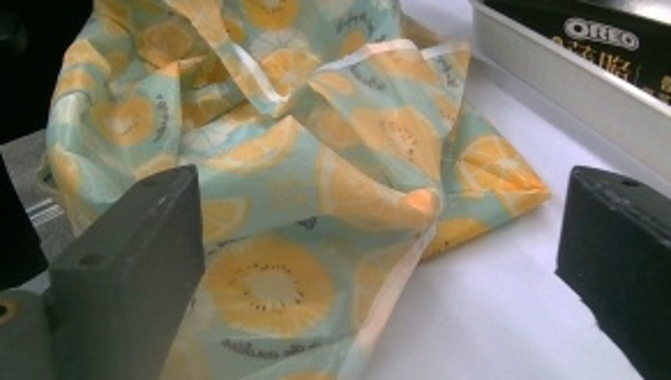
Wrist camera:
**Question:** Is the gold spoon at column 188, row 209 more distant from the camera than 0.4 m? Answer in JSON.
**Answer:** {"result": null}

